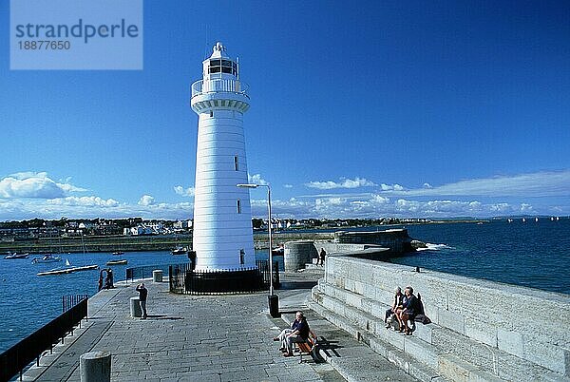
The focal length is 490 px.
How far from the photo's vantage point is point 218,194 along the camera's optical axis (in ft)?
75.0

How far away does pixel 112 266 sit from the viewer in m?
71.0

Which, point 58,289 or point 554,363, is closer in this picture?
point 554,363

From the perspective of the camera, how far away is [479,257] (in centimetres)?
4822

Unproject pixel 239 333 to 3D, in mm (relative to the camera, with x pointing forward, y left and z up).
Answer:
(14148, 1293, -4069)

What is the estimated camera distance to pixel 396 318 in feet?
33.6

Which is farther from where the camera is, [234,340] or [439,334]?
[234,340]

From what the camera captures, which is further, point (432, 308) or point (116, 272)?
point (116, 272)

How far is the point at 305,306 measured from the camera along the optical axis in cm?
1723

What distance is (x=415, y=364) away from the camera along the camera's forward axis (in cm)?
889

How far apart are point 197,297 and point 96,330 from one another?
6741 millimetres

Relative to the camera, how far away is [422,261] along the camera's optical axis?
47031 mm

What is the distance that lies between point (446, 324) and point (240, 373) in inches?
166

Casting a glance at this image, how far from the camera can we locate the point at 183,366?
10898mm

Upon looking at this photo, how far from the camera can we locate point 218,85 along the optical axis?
23.4 metres

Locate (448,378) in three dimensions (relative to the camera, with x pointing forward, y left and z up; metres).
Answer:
(7.92, -2.63, -3.01)

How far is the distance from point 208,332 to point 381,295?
549 cm

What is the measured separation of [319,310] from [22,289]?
3674 cm

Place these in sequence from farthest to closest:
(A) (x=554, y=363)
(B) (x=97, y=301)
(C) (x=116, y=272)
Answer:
(C) (x=116, y=272) → (B) (x=97, y=301) → (A) (x=554, y=363)

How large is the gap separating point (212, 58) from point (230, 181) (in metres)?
6.06

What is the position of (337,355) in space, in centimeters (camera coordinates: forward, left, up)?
(1042, -111, -348)

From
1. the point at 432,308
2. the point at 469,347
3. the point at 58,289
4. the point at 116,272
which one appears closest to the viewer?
the point at 469,347

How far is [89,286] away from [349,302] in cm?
3527
